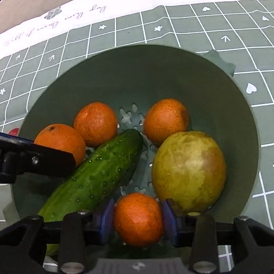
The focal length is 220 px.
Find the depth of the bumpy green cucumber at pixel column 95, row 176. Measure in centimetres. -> 16.3 cm
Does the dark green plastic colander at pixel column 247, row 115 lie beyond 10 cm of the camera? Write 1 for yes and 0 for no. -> 1
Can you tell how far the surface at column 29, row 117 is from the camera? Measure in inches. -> 7.5 in
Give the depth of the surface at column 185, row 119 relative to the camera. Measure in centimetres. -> 20.6 cm
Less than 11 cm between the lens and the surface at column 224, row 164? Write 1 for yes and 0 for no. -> 0
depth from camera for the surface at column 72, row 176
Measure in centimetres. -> 16.1 cm
